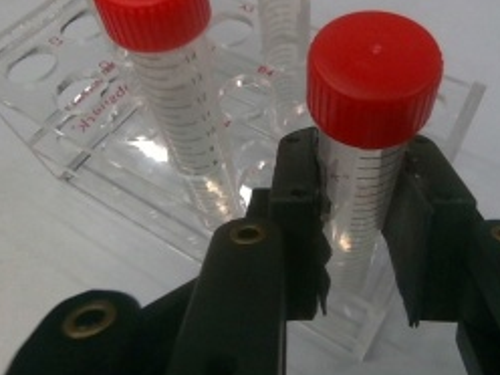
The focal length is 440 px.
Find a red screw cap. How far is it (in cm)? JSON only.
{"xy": [373, 57], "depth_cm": 6.5}
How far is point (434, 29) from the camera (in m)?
0.259
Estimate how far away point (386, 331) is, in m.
0.163
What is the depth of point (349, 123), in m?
0.065
